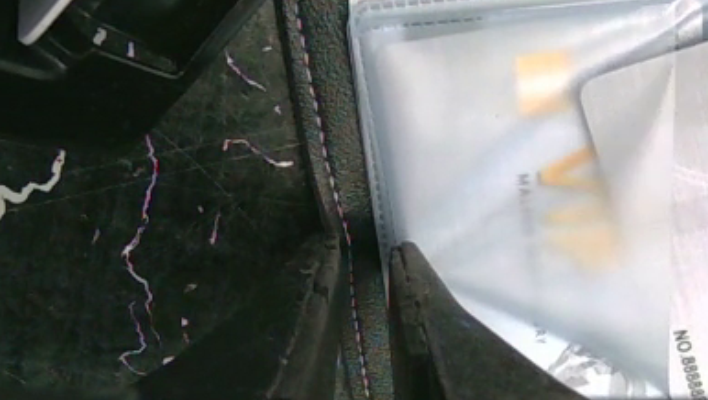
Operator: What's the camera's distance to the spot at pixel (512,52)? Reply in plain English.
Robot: About 14.1 centimetres from the camera.
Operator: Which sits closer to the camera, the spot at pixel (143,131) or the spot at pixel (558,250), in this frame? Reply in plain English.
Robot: The nearer one is the spot at pixel (143,131).
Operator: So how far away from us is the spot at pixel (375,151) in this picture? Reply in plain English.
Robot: It's roughly 14.7 centimetres from the lens.
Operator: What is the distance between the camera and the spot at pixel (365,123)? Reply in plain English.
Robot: I'd estimate 14.5 centimetres.
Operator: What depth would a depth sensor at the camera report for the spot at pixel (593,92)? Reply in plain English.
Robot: Maybe 14.3 centimetres.
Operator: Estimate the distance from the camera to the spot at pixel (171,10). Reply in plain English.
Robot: Somewhere near 9.7 centimetres.
